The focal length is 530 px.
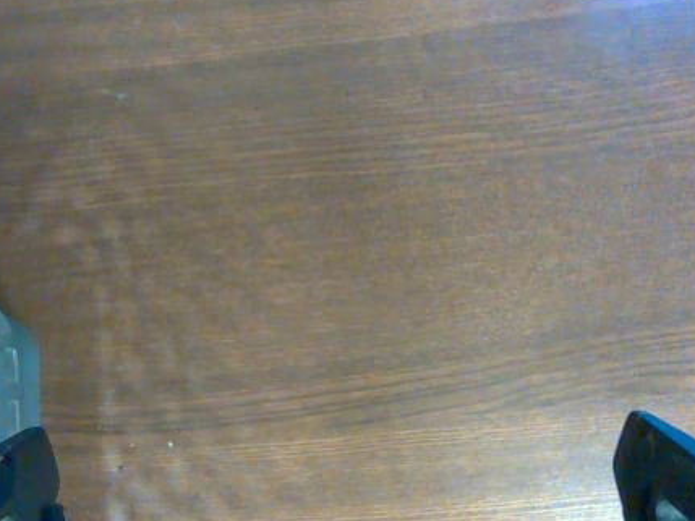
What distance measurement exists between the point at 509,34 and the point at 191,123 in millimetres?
247

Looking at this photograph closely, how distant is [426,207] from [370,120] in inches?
3.06

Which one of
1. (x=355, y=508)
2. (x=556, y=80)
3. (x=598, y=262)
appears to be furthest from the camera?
(x=556, y=80)

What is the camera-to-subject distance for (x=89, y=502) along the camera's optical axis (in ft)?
1.117

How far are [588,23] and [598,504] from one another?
404mm

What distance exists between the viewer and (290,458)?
344 millimetres

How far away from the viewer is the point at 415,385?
35.2 cm

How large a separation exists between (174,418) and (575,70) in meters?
0.380

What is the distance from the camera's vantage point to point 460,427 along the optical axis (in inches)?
13.65

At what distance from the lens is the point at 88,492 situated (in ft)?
1.120

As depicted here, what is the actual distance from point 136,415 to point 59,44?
0.295 meters

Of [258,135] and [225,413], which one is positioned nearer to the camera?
[225,413]

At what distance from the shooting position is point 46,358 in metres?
0.359

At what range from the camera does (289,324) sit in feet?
1.186

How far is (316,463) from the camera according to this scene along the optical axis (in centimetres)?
34.4

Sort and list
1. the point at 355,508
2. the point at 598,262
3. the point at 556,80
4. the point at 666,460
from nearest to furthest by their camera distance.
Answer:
the point at 666,460
the point at 355,508
the point at 598,262
the point at 556,80

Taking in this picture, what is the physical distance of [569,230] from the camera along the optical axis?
1.217ft

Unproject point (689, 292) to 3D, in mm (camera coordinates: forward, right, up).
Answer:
(361, 229, -21)

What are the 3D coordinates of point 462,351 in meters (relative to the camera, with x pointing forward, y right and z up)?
(0.356, 0.077, -0.062)

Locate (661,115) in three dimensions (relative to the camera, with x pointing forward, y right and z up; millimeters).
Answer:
(386, 224, 104)

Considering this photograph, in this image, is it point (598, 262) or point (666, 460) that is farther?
point (598, 262)

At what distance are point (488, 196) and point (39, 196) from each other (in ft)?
1.081
